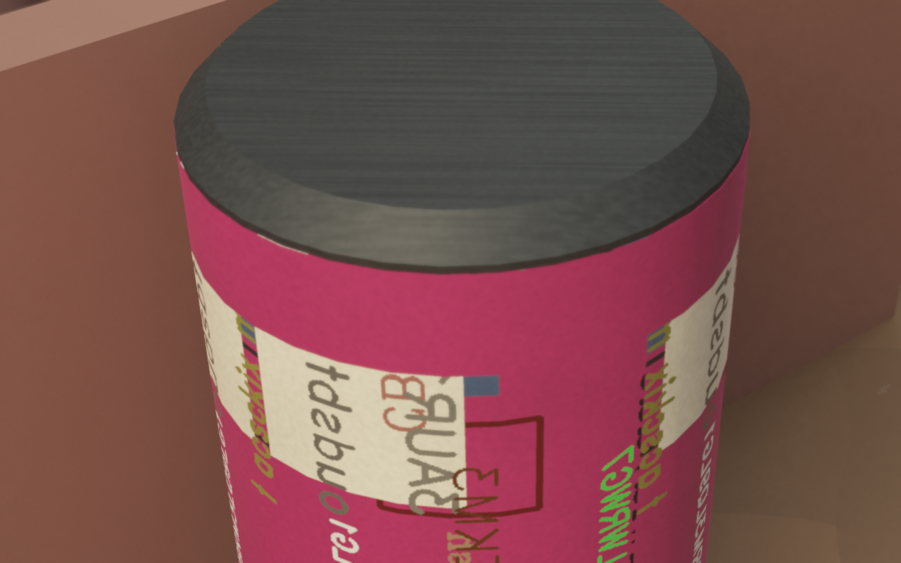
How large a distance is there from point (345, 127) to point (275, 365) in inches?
1.07

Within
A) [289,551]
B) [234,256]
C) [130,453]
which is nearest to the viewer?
[234,256]

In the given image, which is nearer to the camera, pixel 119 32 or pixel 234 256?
pixel 234 256

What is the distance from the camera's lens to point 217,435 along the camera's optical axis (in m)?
0.234

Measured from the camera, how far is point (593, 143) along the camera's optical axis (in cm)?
16.3

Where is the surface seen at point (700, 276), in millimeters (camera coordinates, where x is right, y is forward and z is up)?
(27, 169, 1)

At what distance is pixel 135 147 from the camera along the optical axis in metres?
0.200

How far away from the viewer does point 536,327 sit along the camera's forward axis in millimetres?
159

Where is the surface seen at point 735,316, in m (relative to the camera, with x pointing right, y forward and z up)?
(0.055, 0.299, -0.007)

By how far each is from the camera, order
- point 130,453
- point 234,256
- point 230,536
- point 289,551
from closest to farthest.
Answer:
1. point 234,256
2. point 289,551
3. point 130,453
4. point 230,536

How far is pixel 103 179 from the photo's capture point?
7.86 inches

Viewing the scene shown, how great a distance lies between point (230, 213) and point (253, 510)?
0.046 m

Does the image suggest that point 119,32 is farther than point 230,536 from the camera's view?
No

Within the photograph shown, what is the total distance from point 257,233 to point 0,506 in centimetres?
7.9

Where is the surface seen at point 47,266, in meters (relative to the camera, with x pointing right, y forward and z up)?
(-0.052, 0.201, 0.002)

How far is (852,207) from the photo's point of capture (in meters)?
0.305

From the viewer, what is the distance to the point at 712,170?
0.164m

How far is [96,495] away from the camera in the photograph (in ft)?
0.739

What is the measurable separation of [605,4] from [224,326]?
0.060 m

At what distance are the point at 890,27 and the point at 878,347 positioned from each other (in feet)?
0.245

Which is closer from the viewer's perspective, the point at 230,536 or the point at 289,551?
the point at 289,551

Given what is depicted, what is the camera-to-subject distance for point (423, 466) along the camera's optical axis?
0.170 m

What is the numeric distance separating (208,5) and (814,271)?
15.5 centimetres
